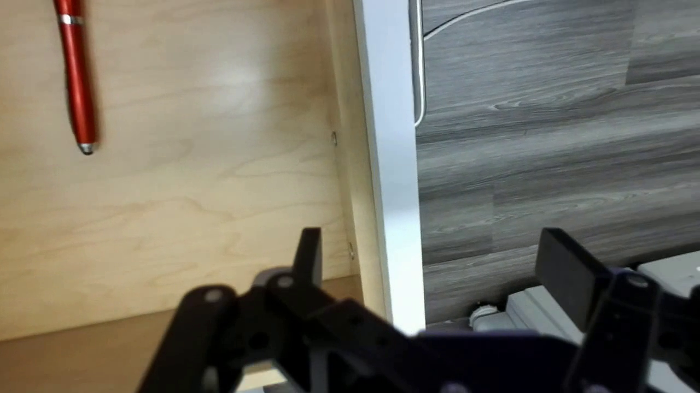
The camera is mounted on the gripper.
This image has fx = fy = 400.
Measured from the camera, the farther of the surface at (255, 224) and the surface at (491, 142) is the surface at (491, 142).
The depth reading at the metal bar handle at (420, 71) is 37.4 inches.
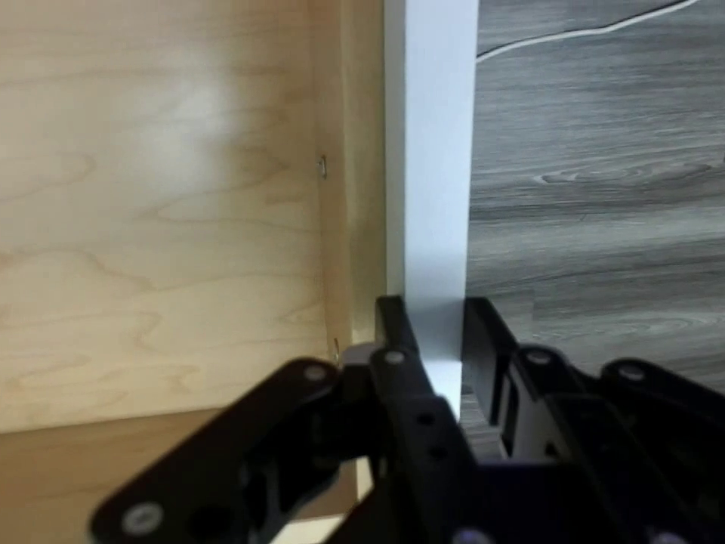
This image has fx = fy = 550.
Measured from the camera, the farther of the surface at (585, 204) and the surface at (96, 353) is the surface at (585, 204).
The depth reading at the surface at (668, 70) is 38.9 inches.
